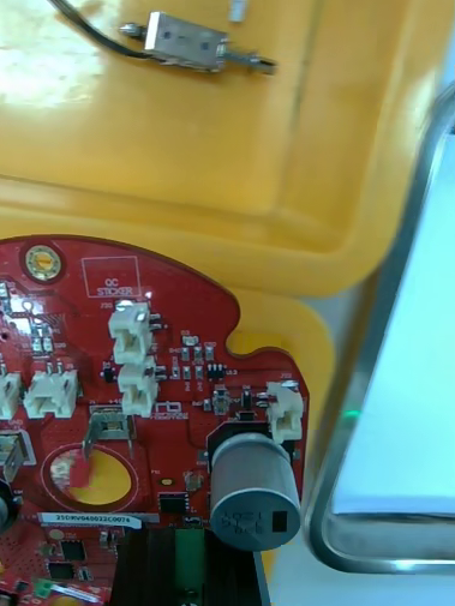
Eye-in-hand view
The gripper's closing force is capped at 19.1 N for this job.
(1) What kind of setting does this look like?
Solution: An electronics assembly workstation
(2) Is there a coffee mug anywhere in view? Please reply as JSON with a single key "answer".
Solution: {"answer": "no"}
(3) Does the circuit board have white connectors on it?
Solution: Yes, several
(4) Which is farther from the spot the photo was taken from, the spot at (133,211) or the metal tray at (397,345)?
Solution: the metal tray at (397,345)
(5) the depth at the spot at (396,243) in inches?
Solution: about 8.3 inches
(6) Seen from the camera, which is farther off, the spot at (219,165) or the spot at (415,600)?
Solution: the spot at (415,600)
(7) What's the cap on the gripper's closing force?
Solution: 19.1 N
